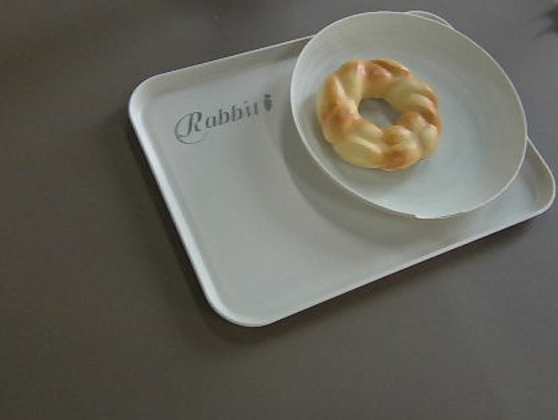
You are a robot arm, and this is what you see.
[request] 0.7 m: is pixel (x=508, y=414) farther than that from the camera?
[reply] no
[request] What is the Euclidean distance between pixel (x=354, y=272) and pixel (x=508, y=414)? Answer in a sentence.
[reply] Going straight from pixel (x=354, y=272) to pixel (x=508, y=414) covers 0.14 m.
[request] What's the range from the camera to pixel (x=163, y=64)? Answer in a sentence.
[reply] Along the camera's viewing axis, pixel (x=163, y=64) is 0.53 m out.
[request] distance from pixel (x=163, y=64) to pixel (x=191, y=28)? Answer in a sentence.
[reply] The segment joining pixel (x=163, y=64) and pixel (x=191, y=28) has a length of 0.05 m.
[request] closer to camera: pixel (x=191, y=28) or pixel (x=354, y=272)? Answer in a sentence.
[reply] Comparing pixel (x=191, y=28) and pixel (x=354, y=272), the smaller distance from the camera belongs to pixel (x=354, y=272).
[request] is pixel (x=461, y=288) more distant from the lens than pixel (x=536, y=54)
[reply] no
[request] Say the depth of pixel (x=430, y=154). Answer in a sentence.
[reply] Pixel (x=430, y=154) appears at a camera distance of 0.50 m.
